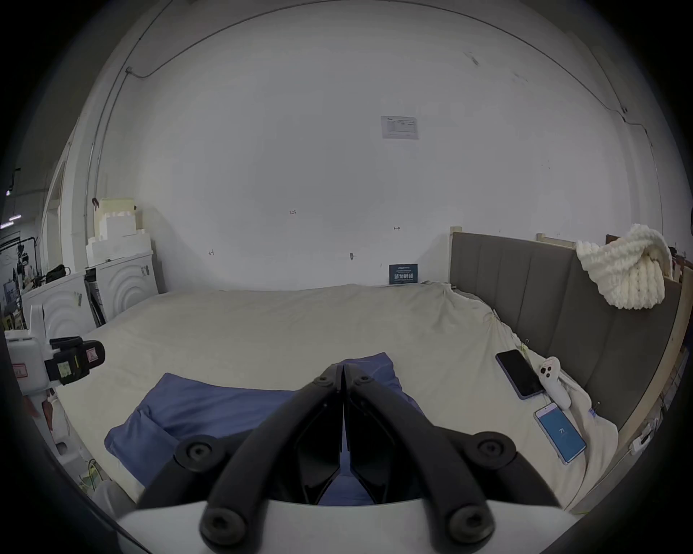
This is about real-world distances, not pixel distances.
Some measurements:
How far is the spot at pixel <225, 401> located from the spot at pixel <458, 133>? ~66.0 inches
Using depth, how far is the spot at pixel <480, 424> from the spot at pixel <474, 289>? ~26.1 inches
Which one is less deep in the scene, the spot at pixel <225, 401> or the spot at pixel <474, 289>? the spot at pixel <225, 401>
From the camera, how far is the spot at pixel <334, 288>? ~45.8 inches
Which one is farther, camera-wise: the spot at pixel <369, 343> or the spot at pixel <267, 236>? the spot at pixel <267, 236>
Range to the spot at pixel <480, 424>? ~10.5 inches
